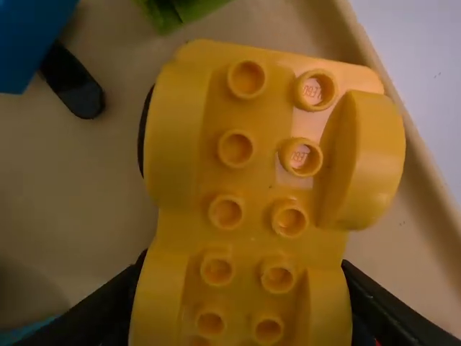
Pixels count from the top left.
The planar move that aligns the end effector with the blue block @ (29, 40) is 5.2 centimeters to the left and 7.2 centimeters up.
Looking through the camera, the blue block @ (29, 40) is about 6.9 centimeters away.
